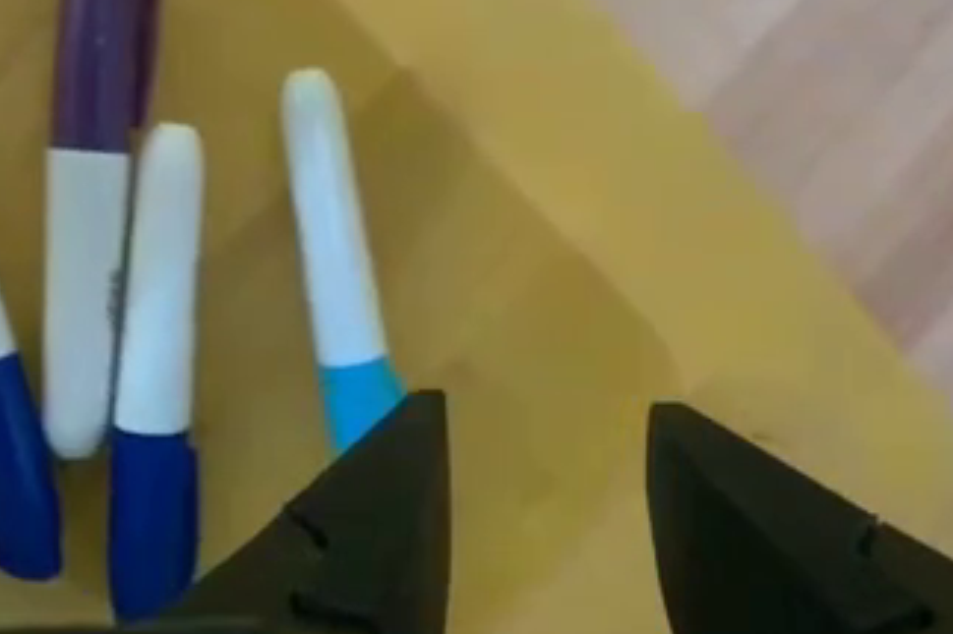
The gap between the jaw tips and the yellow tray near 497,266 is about 0.077 m.
